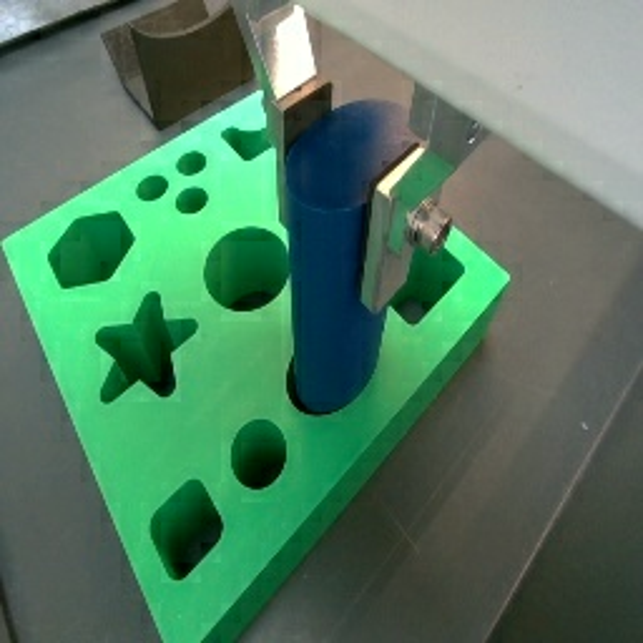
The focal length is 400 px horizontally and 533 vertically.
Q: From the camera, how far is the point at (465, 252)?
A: 24.8 cm
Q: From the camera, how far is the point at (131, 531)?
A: 17.2 cm
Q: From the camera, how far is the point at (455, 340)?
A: 21.9 cm
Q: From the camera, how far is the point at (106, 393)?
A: 20.8 cm
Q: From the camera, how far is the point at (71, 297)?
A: 23.1 cm
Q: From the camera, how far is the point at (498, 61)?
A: 6.4 cm
